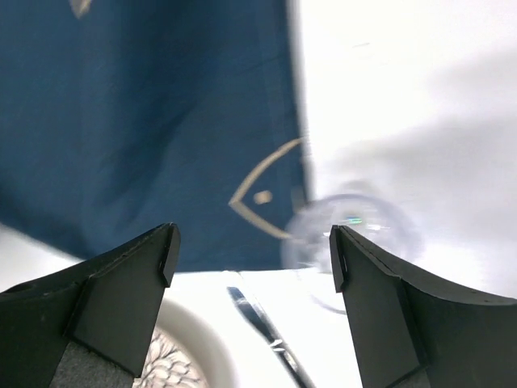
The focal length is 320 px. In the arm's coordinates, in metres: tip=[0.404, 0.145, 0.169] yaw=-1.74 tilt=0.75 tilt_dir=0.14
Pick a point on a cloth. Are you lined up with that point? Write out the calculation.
Cloth: pixel (142, 108)
Spot straight below the gripper: (305, 187)
Gap right in the image ≈ -0.165 m
Gap up in the image ≈ 0.074 m
Image right, in the arm's axes = (cos(yaw), sin(yaw)) = (cos(-1.74), sin(-1.74)) = (-0.168, -0.986)
Image up, in the arm's axes = (-sin(yaw), cos(yaw)) = (0.986, -0.168)
Move = gap right · image right + gap up · image up = -0.165 · (-0.168, -0.986) + 0.074 · (0.986, -0.168) = (0.101, 0.150) m
Goal = tip + move = (0.404, 0.145) + (0.101, 0.150) = (0.505, 0.295) m
Distance to move = √(0.101² + 0.150²) = 0.181 m
Lined up (within 0.02 m)? 0.181 ≥ 0.02, so no
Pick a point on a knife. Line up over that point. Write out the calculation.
Knife: pixel (243, 298)
Spot straight below the gripper: (305, 187)
Gap right in the image ≈ -0.064 m
Gap up in the image ≈ -0.120 m
Image right, in the arm's axes = (cos(yaw), sin(yaw)) = (cos(-1.74), sin(-1.74)) = (-0.168, -0.986)
Image up, in the arm's axes = (-sin(yaw), cos(yaw)) = (0.986, -0.168)
Move = gap right · image right + gap up · image up = -0.064 · (-0.168, -0.986) + (-0.120) · (0.986, -0.168) = (-0.108, 0.083) m
Goal = tip + move = (0.404, 0.145) + (-0.108, 0.083) = (0.296, 0.228) m
Distance to move = √((-0.108)² + 0.083²) = 0.136 m
Lined up already (within 0.02 m)? 0.136 ≥ 0.02, so no
